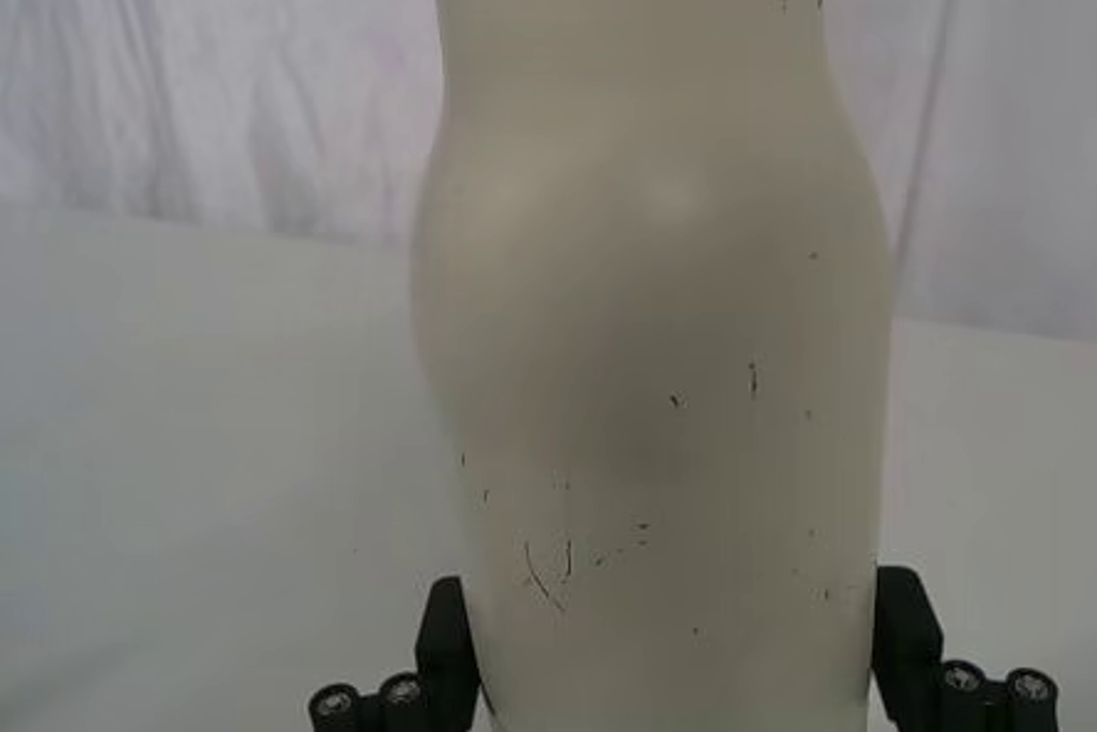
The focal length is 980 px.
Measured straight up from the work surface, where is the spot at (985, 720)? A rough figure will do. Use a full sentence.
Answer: Measured up from the work surface, the spot at (985, 720) is at 11 cm.
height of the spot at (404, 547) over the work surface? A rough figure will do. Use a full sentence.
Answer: The spot at (404, 547) is 0 cm above the work surface.
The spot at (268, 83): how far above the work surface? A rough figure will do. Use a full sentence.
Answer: The spot at (268, 83) is 9 cm above the work surface.
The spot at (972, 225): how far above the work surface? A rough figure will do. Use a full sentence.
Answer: Measured up from the work surface, the spot at (972, 225) is at 3 cm.
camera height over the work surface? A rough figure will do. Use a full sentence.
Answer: The lens's height over the work surface is 22 cm.
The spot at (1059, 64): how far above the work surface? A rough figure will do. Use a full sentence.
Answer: The spot at (1059, 64) is 11 cm above the work surface.
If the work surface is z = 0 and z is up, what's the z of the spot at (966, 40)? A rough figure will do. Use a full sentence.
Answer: Relative to the work surface, the height of the spot at (966, 40) is 12 cm.
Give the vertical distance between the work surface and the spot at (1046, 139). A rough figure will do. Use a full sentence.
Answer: The spot at (1046, 139) is 8 cm above the work surface.
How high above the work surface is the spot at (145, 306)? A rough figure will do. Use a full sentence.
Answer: Relative to the work surface, the height of the spot at (145, 306) is 0 cm.
